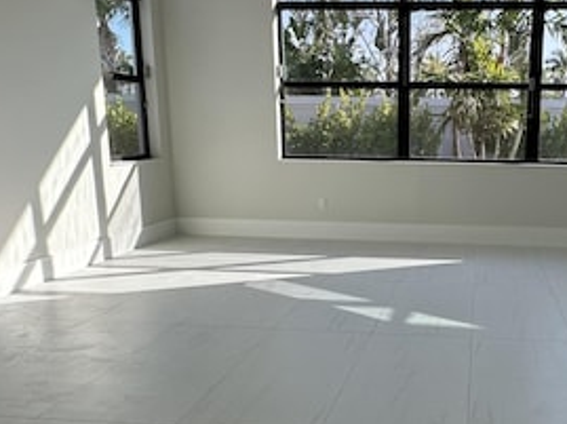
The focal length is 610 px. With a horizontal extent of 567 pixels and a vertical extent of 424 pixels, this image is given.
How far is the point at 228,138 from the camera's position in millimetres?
6229

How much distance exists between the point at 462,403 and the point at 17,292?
3.25 m

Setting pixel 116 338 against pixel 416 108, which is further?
pixel 416 108

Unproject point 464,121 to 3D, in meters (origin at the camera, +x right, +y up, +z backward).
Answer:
(1.73, 0.86, -5.56)

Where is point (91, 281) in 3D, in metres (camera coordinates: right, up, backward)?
(-1.28, -0.51, -4.71)

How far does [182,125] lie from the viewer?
6349 mm

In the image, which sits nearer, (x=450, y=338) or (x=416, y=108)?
(x=450, y=338)

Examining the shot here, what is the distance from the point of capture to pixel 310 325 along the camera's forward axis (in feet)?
11.2

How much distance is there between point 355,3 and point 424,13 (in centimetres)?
66

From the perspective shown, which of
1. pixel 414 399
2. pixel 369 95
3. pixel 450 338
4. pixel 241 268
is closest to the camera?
pixel 414 399

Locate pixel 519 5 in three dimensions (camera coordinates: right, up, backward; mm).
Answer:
(2131, 1868, -5229)

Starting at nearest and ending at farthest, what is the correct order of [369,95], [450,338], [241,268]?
1. [450,338]
2. [241,268]
3. [369,95]

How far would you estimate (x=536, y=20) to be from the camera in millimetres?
5203

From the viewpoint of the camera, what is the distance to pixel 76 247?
508 cm

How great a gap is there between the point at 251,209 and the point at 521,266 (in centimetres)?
280

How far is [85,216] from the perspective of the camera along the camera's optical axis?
5176 mm

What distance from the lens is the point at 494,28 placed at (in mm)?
5366

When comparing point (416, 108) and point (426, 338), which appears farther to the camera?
point (416, 108)

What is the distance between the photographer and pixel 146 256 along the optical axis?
217 inches

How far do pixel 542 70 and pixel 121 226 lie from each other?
3968 mm

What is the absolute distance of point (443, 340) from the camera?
3.03m

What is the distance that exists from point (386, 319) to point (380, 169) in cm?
261

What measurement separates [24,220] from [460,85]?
3663mm
